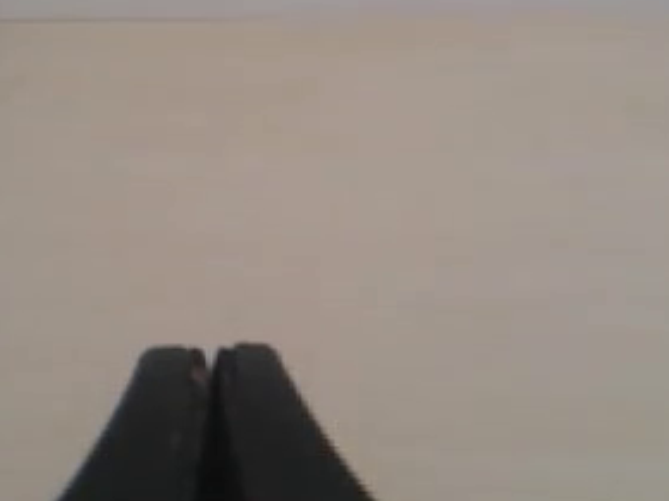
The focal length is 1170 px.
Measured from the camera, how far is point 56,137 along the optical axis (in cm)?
53.3

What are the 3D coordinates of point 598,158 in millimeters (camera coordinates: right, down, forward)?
(121, -43, 562)

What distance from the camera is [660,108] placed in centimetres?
60.9

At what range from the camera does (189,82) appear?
1.925ft

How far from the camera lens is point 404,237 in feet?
1.615

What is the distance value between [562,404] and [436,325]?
52 mm

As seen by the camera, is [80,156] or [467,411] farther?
[80,156]

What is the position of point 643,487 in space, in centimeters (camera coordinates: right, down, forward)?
(9.5, 7.3, 39.6)

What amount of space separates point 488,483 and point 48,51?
1.118ft

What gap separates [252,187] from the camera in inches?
20.14

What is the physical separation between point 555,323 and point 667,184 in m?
0.127

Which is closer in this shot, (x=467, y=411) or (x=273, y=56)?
(x=467, y=411)

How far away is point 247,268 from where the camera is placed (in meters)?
0.462

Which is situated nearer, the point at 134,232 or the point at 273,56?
the point at 134,232

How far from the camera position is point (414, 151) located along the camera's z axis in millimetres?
550

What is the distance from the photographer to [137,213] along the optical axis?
486 mm

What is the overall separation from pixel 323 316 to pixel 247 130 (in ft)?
0.460

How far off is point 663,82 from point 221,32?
235 mm

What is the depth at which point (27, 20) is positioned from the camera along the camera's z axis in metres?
0.640

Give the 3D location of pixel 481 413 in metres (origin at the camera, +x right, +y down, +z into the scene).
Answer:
(0.048, 0.054, 0.411)

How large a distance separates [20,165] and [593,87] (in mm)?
298
